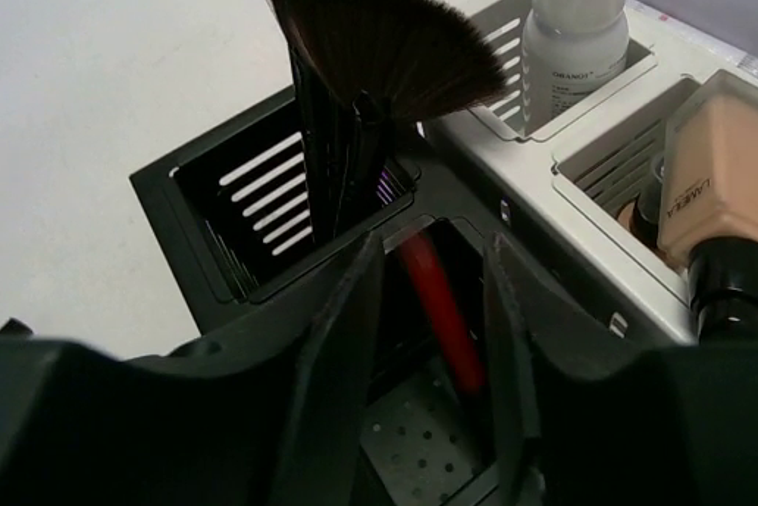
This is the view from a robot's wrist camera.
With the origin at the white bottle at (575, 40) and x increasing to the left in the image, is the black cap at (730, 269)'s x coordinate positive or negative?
Negative
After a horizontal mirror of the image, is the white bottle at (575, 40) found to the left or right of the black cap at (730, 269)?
Right
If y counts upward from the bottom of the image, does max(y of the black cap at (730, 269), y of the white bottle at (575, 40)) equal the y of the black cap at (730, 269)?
No
